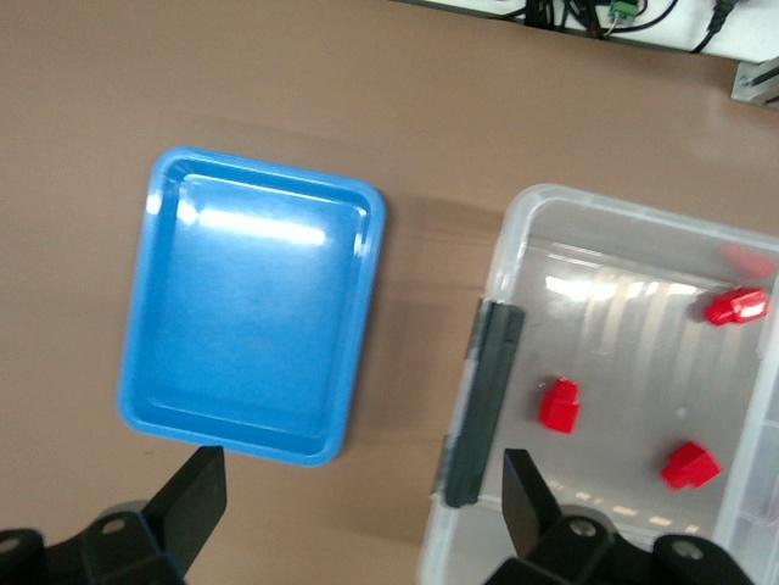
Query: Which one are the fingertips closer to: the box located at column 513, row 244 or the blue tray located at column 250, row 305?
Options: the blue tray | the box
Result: the box
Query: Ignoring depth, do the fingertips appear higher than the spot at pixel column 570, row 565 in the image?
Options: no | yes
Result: yes
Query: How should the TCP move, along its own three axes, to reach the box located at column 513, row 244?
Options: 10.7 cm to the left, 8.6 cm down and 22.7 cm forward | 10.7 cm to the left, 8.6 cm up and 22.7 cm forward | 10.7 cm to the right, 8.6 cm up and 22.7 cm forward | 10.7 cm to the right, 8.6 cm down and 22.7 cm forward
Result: 10.7 cm to the right, 8.6 cm up and 22.7 cm forward
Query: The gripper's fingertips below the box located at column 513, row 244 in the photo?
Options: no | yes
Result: yes
